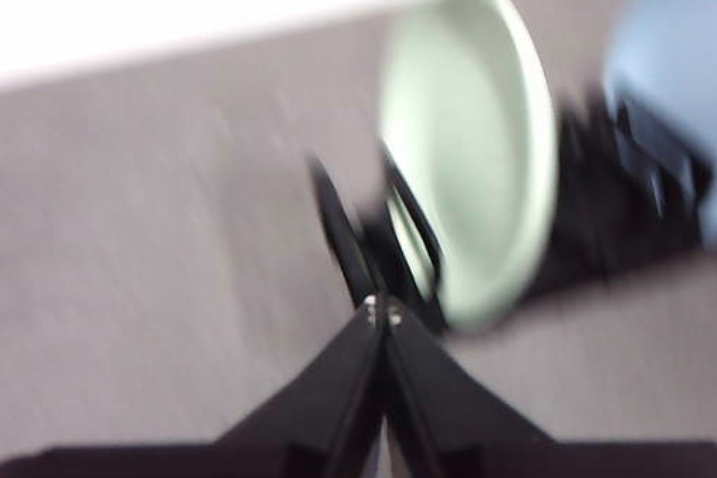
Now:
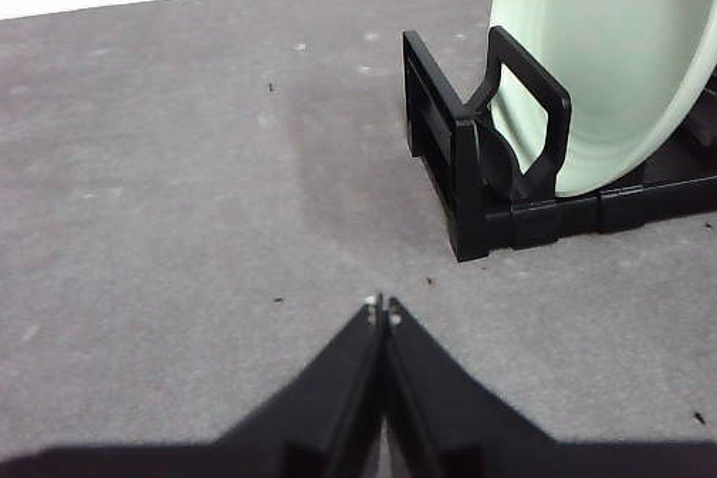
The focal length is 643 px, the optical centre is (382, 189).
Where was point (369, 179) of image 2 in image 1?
[293, 283]
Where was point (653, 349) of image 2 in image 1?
hidden
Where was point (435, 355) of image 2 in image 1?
on the gripper
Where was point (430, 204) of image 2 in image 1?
[344, 307]
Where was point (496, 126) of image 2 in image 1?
[393, 229]
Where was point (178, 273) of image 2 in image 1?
[143, 398]
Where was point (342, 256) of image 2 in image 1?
[276, 367]
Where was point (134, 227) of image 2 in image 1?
[99, 354]
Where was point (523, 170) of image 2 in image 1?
[415, 272]
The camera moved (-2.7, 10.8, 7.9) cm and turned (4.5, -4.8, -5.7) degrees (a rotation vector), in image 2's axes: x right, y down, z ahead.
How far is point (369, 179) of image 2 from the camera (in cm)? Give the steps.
Same point in image 1: (293, 283)
Lens distortion: small
Corrected for the turn = (293, 283) rotated by (-4.5, 4.8, 5.7) degrees = (335, 327)
Disparity in y = 327 − 179 = 148 px
Pixels from centre = 327 − 189 = 138 px
Depth = (focal length × move down − pixels from centre × move ahead) ÷ disparity = (643 × 10.8 − 138 × 7.9) ÷ 148 = (6944.4 − 1090.2) ÷ 148 = 5854.2 ÷ 148 = 39.6 cm
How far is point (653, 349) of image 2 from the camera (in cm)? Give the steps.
Same point in image 1: hidden, so can't triangulate
Depth by eye ≈ 26.7 cm
